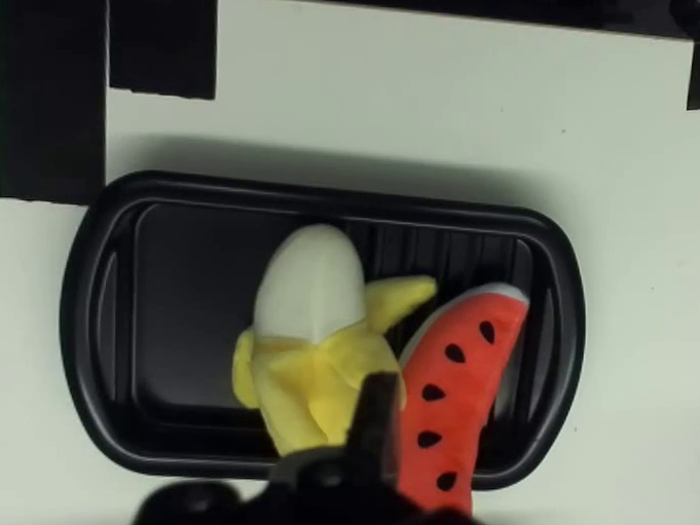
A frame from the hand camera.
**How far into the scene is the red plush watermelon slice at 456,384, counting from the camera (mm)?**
about 356 mm

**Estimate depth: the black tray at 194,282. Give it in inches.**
about 15.7 in

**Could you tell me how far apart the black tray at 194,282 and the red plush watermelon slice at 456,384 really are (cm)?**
about 14.5 cm

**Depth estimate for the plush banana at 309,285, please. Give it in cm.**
about 35.6 cm

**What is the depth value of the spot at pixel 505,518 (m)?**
about 0.426 m

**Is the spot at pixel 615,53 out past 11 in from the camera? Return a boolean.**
true

